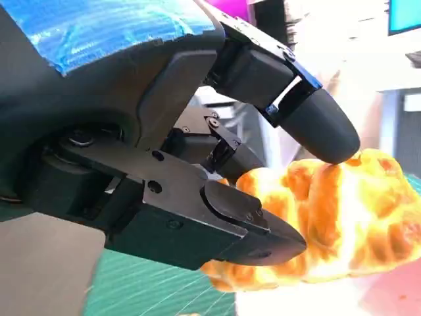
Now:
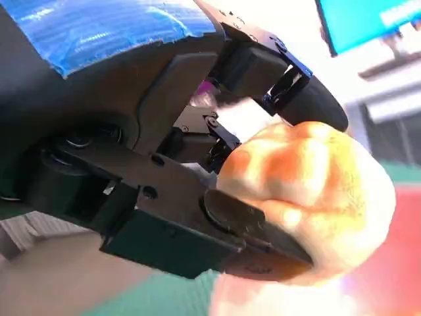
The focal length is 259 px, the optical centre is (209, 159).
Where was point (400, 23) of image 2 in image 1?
out of view
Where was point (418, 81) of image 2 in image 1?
out of view
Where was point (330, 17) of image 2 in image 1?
out of view
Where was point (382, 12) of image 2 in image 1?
out of view
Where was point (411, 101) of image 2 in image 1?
out of view
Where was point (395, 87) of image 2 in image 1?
out of view
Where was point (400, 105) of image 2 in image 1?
out of view
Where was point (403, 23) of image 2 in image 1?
out of view
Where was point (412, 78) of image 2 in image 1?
out of view
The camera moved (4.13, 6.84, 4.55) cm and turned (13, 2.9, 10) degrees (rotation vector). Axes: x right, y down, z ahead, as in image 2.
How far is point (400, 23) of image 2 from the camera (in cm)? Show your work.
In image 1: out of view, so can't triangulate
Depth ≈ 87.1 cm
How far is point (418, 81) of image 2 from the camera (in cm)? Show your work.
In image 1: out of view, so can't triangulate
Depth ≈ 76.9 cm
